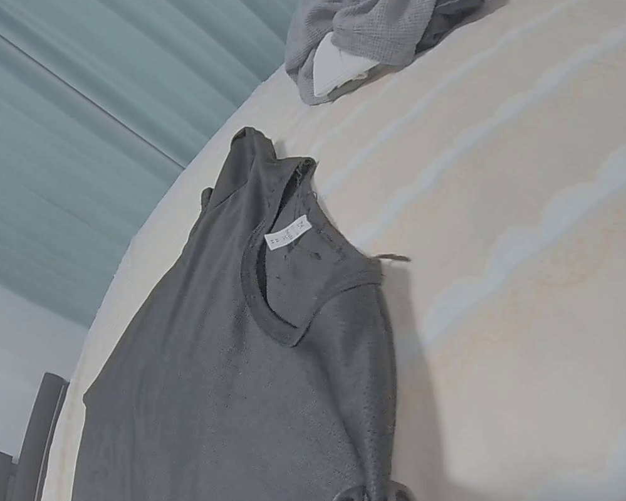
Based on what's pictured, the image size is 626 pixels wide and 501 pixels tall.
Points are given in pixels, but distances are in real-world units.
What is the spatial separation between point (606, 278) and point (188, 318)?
0.28m

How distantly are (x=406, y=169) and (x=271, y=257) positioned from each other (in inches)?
3.89

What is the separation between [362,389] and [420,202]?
0.10 m

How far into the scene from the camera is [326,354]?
126 mm

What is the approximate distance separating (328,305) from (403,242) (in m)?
0.05

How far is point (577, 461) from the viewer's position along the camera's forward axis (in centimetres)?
5.3

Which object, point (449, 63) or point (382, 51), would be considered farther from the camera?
point (382, 51)

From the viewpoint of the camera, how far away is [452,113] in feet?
0.61

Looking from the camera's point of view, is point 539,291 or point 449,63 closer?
point 539,291

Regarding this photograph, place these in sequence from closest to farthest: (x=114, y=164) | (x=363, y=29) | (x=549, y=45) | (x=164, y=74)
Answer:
(x=549, y=45)
(x=363, y=29)
(x=164, y=74)
(x=114, y=164)

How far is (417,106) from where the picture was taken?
8.73 inches

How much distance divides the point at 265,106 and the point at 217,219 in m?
0.46

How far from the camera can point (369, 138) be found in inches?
9.56

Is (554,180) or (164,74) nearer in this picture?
(554,180)

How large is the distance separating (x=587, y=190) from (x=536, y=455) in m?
0.09

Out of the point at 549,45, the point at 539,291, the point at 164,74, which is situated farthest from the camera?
the point at 164,74

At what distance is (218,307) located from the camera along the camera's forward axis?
233 millimetres

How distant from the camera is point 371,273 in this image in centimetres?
13.8

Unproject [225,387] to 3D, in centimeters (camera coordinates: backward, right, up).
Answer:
(-17.4, -5.2, -7.6)

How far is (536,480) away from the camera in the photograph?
0.06 meters

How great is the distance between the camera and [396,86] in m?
0.27

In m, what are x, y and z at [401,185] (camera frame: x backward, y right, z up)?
(-0.178, 0.048, 0.037)

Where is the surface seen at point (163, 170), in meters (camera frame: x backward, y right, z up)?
(-1.685, -0.786, 0.432)
